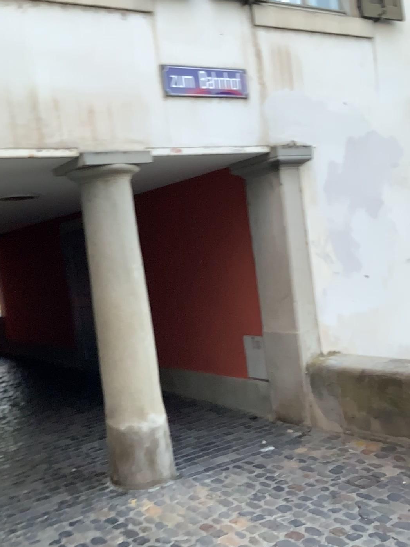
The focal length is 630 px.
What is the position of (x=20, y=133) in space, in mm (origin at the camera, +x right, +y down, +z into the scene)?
(-1101, -836, 3768)

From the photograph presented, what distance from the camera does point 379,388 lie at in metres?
4.50

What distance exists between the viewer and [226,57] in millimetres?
4791

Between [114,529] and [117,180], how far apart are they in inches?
85.0

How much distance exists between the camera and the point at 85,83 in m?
4.04

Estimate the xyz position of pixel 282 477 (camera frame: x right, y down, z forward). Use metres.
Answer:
(0.50, 1.32, 4.07)

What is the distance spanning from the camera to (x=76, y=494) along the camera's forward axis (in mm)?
4093

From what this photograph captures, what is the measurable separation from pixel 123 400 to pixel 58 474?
0.85 meters

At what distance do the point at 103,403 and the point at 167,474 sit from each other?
65cm

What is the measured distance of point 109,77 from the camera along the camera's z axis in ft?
13.6

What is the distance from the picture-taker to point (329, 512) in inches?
137

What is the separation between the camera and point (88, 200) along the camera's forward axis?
4.18m

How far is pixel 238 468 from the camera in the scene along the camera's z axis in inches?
170

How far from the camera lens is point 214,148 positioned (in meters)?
4.67

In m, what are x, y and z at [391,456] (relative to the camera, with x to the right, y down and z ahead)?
(1.24, 1.22, 4.21)

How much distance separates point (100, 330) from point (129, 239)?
0.63 meters

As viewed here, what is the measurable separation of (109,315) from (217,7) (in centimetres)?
244
